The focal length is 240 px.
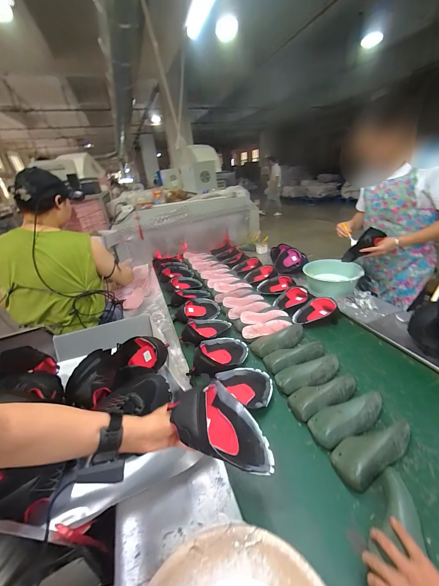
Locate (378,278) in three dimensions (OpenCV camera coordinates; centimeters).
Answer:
(90.4, -8.5, 133.9)

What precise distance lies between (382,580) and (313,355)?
1.894ft

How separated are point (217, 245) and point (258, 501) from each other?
200.2cm

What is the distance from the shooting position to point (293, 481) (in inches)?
24.46

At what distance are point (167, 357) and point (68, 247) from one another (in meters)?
0.629

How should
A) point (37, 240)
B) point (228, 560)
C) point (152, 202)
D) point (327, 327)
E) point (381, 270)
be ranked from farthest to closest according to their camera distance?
point (152, 202)
point (381, 270)
point (327, 327)
point (37, 240)
point (228, 560)

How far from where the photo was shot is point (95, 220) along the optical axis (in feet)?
6.749

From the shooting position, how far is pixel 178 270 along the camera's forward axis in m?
1.890

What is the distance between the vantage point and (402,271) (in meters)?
1.166

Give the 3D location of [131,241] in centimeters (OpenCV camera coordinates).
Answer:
(-72.6, -43.4, 205.6)

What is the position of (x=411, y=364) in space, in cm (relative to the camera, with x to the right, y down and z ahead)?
(72.5, 26.5, 89.0)

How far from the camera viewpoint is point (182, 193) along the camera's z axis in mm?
2492

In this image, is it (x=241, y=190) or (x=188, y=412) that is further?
(x=241, y=190)

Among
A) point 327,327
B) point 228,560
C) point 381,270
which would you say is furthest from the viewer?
point 381,270

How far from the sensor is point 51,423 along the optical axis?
0.390 m

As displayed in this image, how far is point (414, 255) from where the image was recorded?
1.154 metres

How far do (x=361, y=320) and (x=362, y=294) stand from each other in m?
0.246

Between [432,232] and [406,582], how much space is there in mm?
1191

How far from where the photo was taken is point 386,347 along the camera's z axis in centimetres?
97.9

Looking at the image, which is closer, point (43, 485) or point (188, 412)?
point (188, 412)

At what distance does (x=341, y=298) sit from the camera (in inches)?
51.18

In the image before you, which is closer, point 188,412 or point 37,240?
point 188,412

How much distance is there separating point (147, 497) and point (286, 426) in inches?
16.34
